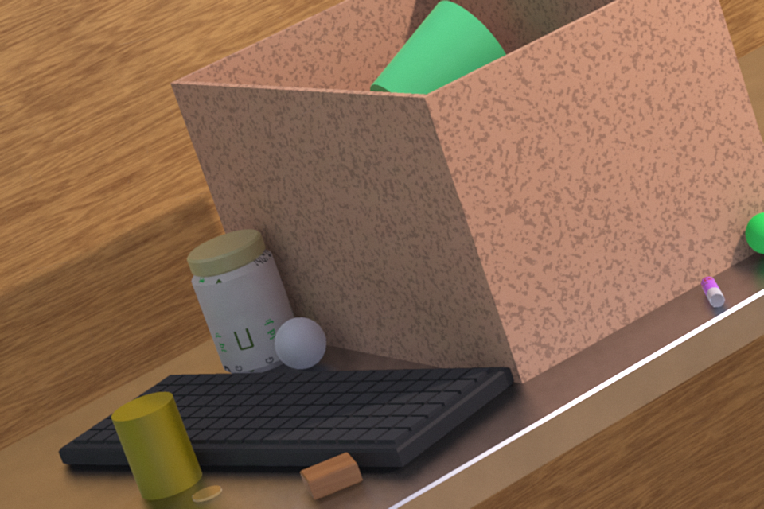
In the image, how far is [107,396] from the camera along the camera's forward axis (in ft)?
8.04

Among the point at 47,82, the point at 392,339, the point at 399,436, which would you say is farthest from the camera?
the point at 47,82

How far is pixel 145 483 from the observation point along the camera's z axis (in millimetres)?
2179

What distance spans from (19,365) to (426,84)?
52.5 centimetres

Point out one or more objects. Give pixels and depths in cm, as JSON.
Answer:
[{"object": "block", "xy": [331, 475], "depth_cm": 206.9}, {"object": "cylinder", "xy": [157, 445], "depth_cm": 216.6}]

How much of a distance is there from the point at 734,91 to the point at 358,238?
0.980 feet

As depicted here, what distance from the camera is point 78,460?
230.7cm

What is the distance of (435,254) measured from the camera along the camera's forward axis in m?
2.18

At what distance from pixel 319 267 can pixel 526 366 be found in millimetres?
248

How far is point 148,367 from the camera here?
2729 millimetres

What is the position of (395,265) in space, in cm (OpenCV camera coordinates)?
(1.0, 0.8, 223.5)

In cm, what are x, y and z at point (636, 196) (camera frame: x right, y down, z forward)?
(18.3, -4.2, 219.4)

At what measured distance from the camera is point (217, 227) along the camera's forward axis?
2.76 meters

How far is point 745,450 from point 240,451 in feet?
3.43

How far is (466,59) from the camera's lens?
7.706ft

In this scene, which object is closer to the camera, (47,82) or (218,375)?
(218,375)

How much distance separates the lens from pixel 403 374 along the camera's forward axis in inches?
86.77

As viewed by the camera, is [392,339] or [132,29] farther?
[132,29]
